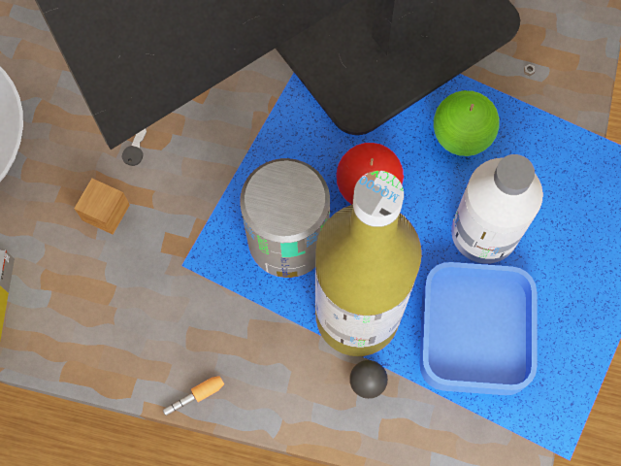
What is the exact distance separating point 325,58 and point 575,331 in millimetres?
350

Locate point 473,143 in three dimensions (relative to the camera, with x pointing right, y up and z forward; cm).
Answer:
(14.8, 8.2, 87.5)

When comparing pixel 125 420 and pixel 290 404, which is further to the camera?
pixel 125 420

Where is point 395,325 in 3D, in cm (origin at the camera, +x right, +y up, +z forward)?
(7.0, -7.7, 79.6)

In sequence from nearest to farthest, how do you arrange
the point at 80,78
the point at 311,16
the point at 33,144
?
the point at 80,78 < the point at 311,16 < the point at 33,144

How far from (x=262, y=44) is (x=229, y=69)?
1.40 inches

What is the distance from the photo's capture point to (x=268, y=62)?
95.1 cm

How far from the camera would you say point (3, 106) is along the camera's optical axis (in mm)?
916

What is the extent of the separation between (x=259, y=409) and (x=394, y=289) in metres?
0.23

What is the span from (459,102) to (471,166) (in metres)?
0.07

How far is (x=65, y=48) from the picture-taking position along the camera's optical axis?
0.66 m

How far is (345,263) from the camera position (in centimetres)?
65.7

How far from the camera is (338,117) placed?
919 mm

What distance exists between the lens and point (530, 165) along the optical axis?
757mm

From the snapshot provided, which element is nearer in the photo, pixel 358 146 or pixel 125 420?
pixel 358 146

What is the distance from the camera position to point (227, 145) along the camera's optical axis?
922mm

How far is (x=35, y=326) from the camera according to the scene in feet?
2.84
